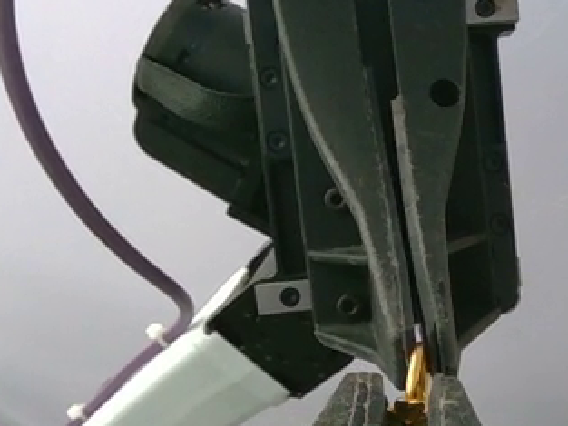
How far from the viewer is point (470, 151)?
8.81 inches

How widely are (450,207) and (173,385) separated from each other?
0.237m

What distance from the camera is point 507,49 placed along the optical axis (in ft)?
2.222

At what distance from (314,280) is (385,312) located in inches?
2.47

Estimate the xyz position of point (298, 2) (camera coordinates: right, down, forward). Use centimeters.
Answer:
(0.5, -5.5, 21.8)

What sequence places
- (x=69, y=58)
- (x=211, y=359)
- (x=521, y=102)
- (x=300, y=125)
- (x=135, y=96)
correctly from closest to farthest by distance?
(x=300, y=125)
(x=135, y=96)
(x=211, y=359)
(x=521, y=102)
(x=69, y=58)

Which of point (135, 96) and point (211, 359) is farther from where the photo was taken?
point (211, 359)

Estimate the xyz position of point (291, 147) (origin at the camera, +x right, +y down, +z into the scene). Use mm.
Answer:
(3, -18, 233)

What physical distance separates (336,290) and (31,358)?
0.646 meters

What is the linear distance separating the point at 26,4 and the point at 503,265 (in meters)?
0.623

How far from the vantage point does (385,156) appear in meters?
0.194

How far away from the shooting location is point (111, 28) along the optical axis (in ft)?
2.419

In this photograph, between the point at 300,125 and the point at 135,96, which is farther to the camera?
the point at 135,96

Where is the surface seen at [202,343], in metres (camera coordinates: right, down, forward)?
(-0.038, 0.063, 0.389)

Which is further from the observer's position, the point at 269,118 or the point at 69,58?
the point at 69,58

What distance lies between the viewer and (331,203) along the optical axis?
0.222 metres

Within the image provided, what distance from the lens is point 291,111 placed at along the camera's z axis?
0.227 meters

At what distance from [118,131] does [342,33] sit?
564 mm

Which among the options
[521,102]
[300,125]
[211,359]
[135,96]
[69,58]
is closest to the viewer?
[300,125]

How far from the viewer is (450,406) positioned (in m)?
0.115

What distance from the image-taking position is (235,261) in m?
0.754

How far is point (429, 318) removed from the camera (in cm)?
16.2

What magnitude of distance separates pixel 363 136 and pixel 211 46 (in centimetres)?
12.8
